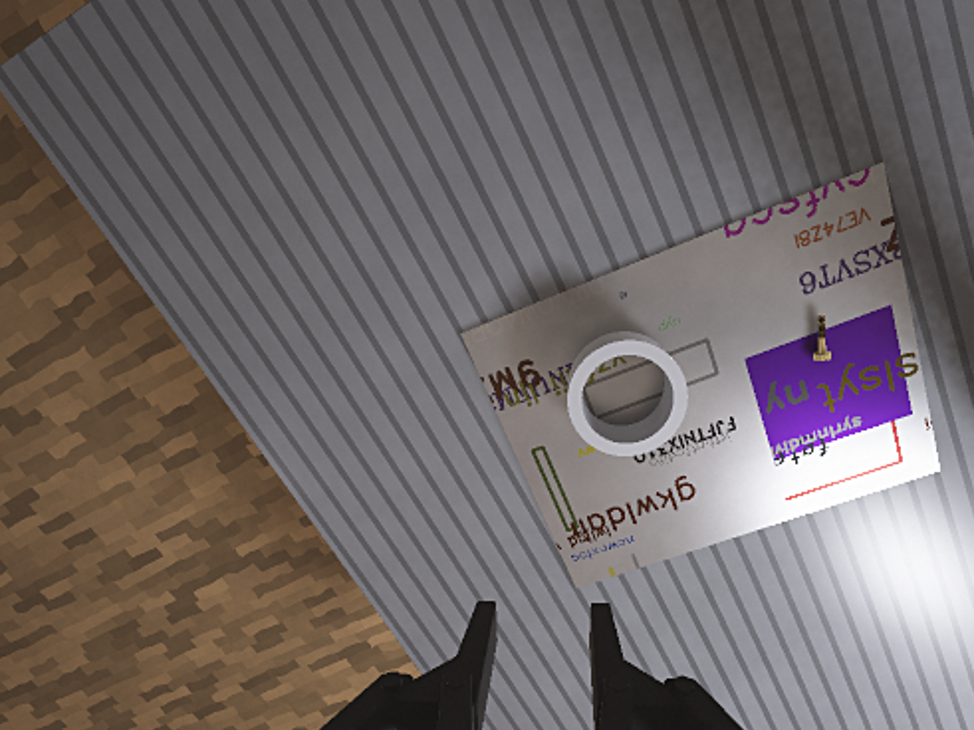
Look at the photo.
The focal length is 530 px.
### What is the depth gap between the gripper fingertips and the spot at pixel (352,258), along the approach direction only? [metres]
0.350

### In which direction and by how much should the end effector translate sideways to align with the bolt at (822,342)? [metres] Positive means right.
0.227

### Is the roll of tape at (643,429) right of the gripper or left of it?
right

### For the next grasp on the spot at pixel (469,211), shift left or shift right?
left

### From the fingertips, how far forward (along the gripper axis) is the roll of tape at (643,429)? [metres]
0.316

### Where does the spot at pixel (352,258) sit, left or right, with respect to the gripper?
left

